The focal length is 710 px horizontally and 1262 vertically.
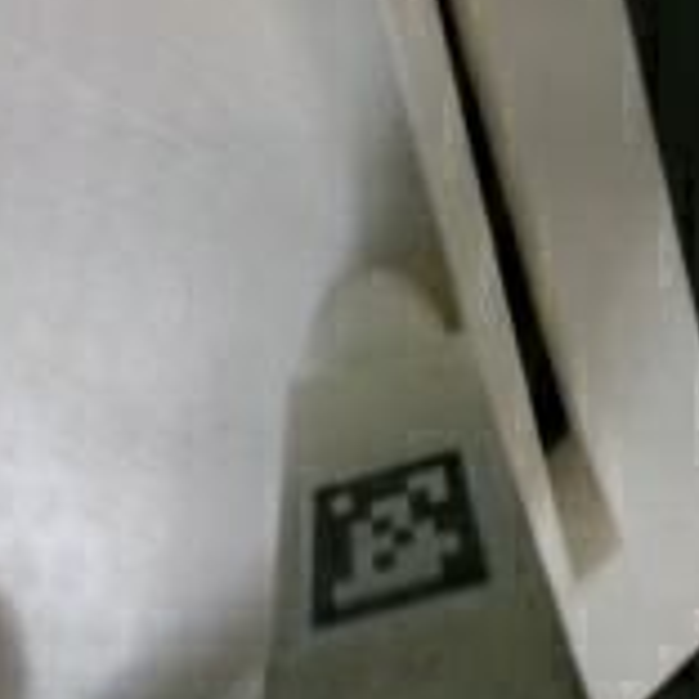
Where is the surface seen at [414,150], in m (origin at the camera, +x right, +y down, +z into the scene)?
(0.013, -0.022, 0.136)

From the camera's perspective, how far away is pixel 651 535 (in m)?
0.122

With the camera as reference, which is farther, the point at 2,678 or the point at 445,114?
the point at 2,678

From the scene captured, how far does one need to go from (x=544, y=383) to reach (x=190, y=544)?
0.074m

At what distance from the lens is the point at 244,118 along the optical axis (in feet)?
0.440

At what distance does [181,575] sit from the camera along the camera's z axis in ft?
0.488

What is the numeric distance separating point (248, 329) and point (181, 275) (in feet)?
0.046

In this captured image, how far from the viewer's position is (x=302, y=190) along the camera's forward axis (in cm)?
13.7

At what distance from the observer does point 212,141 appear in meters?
0.135

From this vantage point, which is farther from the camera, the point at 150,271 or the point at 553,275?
the point at 150,271

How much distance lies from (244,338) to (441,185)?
0.048 m

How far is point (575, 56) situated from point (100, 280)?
0.294 ft

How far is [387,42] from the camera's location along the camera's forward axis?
0.435 ft

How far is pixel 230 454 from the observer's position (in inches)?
5.73

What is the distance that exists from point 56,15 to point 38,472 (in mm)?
51

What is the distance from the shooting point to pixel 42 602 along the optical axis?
14.6cm

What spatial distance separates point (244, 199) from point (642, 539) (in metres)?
0.081

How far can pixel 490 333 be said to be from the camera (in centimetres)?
11.0

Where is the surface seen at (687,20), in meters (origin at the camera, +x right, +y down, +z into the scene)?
(0.065, -0.036, 0.135)

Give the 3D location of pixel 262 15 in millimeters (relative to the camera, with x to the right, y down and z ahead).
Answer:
(-16, -34, 131)
